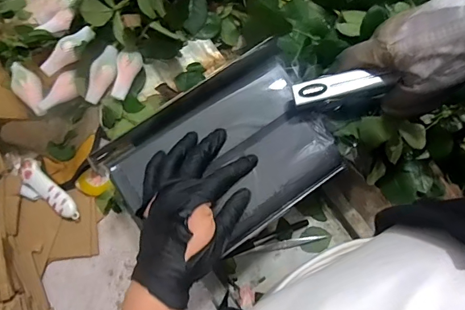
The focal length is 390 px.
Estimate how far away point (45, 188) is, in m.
0.532
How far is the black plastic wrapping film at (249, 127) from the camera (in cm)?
40.4
